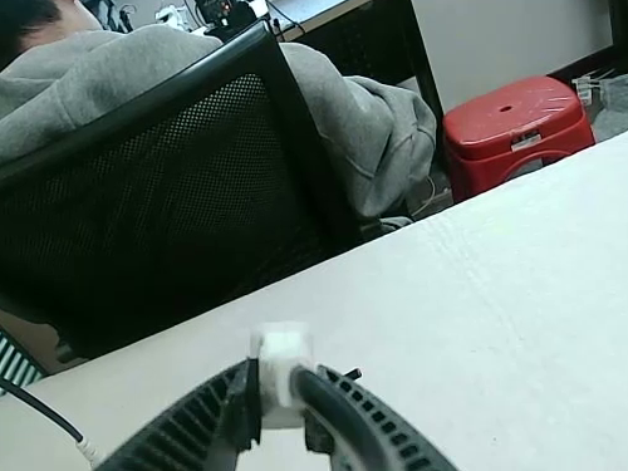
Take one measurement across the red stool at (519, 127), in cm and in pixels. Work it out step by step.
Real span ≈ 22.7 cm
Edges: (446, 159), (579, 102)
Span in the image = √((579 − 446)² + (159 − 102)²) = 145 px
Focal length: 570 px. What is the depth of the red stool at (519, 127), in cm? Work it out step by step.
Distance = focal length × real span ÷ span in the image = 570 × 22.7 ÷ 145 = 89.2 cm
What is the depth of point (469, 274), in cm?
39.7
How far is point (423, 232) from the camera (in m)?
0.459
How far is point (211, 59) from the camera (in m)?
0.485
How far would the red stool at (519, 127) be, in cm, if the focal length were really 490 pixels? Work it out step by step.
Distance = focal length × real span ÷ span in the image = 490 × 22.7 ÷ 145 = 76.7 cm
